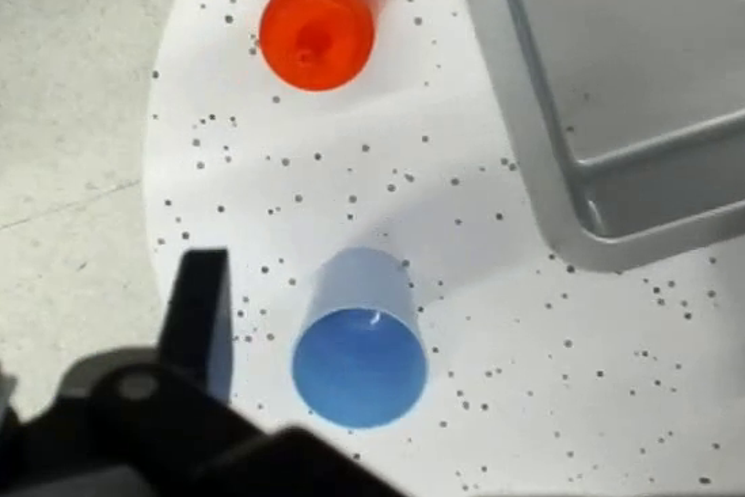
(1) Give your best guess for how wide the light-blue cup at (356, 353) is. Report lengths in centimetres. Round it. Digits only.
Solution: 4
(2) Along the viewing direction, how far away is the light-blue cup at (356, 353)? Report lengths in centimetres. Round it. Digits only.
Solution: 34
